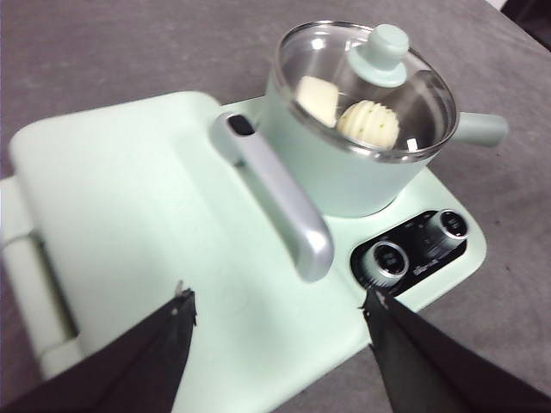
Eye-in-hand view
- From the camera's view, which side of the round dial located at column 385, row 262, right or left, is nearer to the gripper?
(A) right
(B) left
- (B)
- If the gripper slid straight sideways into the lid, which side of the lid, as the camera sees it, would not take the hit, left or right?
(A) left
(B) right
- (B)
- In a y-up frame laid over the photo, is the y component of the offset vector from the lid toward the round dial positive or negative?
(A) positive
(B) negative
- (B)
